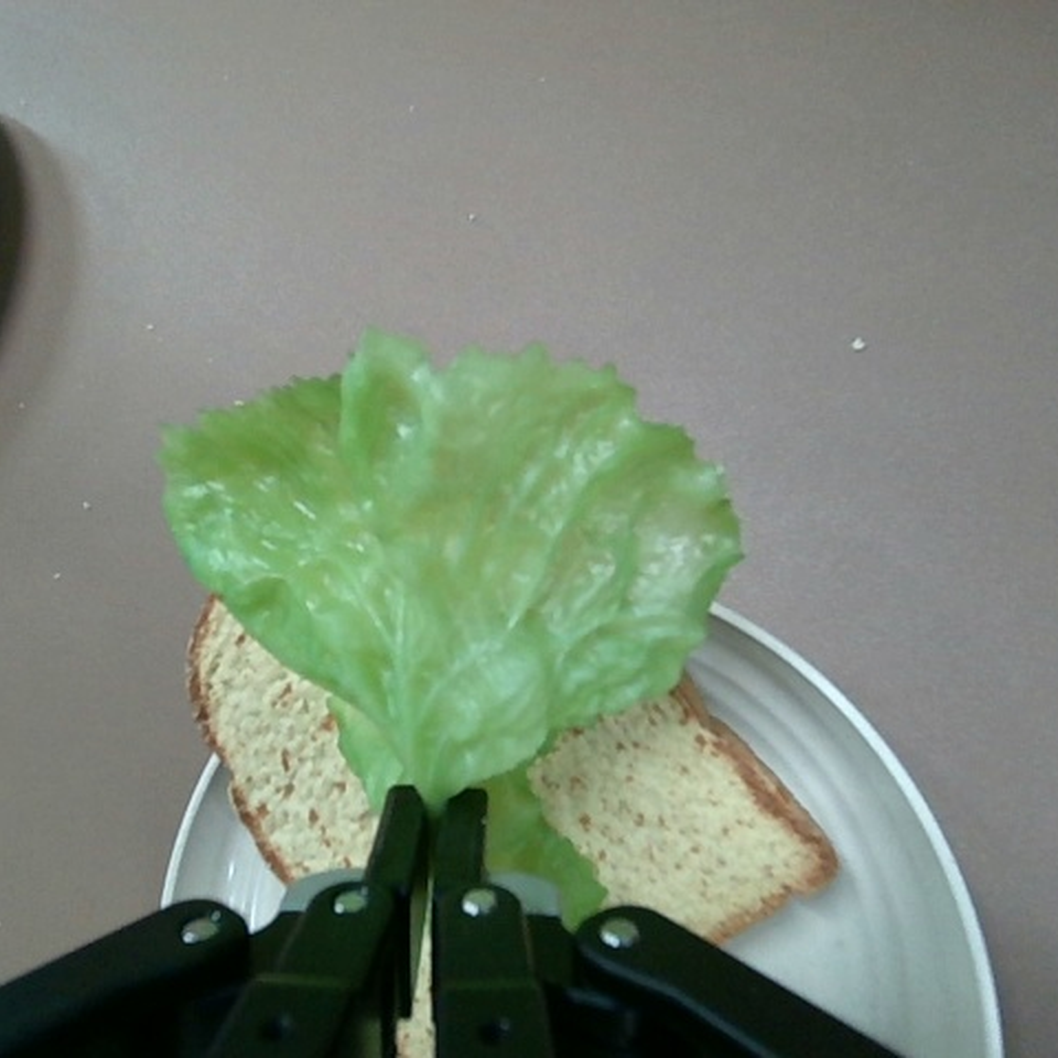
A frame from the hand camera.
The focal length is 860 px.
Q1. Need to know the nearer one: the bread slice or the lettuce leaf.
[1] the bread slice [2] the lettuce leaf
A1. [2]

Q2. the lettuce leaf, width
[1] 16.7 cm [2] 1.9 cm [3] 3.9 cm [4] 8.1 cm
A2. [4]

